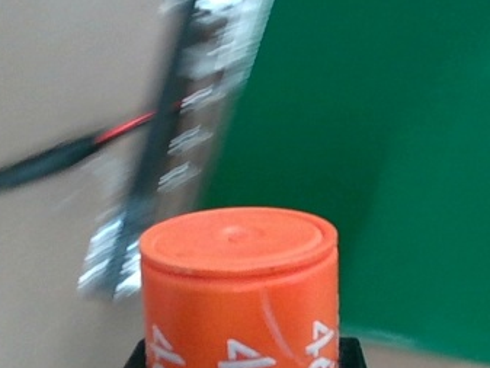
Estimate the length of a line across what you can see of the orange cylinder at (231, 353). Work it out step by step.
True size ≈ 4.1 cm
Edge pixels: (146, 355), (337, 351)
Size in pixels = √((337 - 146)² + (355 - 351)²) = 191 px
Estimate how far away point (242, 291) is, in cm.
10.8
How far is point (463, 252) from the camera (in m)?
0.223
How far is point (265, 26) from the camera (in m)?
0.193
